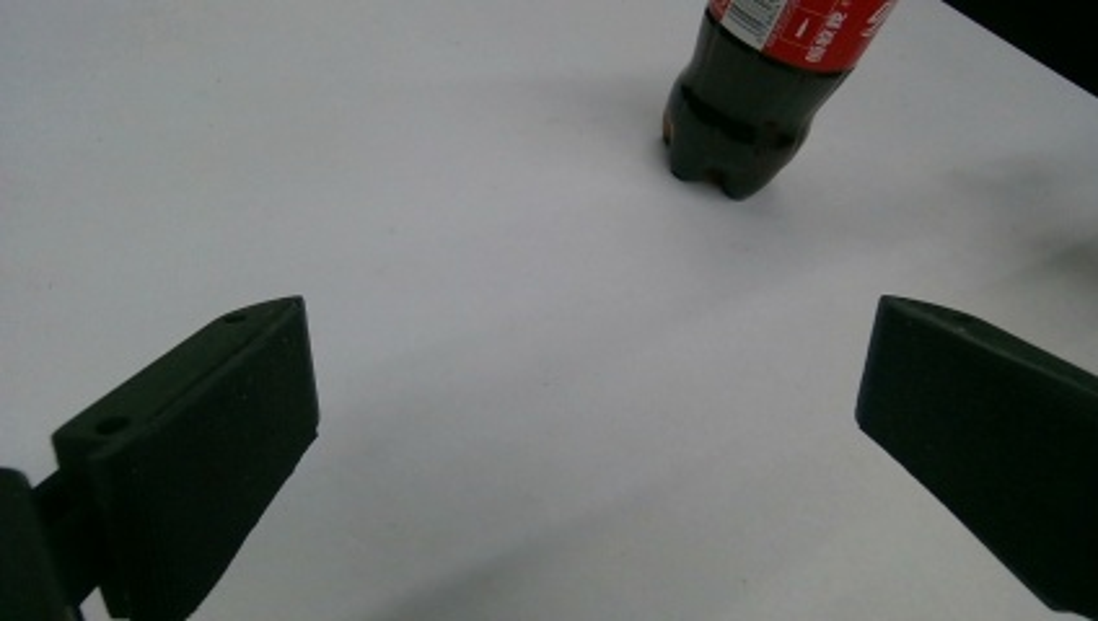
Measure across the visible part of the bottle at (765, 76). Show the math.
Physical span ≈ 5.5 cm
Edges: (699, 32), (818, 111)
Span in the image = √((818 − 699)² + (111 − 32)²) = 143 px
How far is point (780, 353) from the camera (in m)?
0.200
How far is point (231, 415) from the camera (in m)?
0.070
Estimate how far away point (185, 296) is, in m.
0.162
